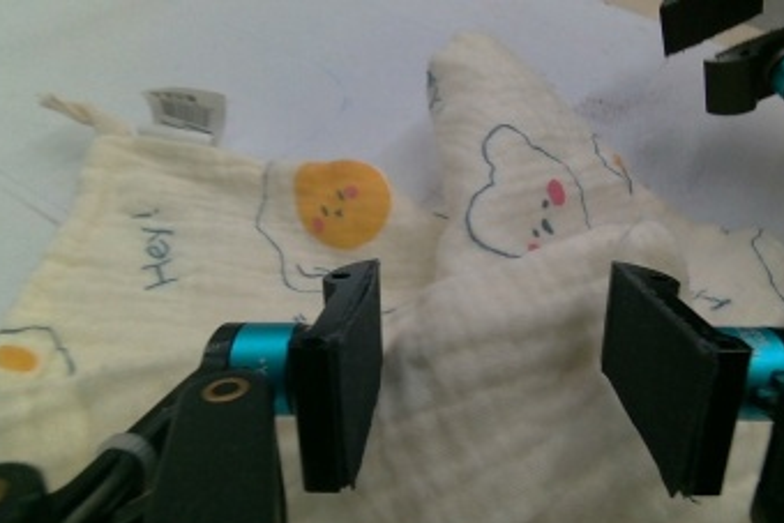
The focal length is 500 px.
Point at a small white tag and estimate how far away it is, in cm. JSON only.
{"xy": [187, 109], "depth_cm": 19.4}
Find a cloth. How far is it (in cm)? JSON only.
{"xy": [206, 236], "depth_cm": 17.3}
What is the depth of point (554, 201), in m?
0.157
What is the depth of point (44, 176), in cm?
18.1
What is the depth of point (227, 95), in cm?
22.3
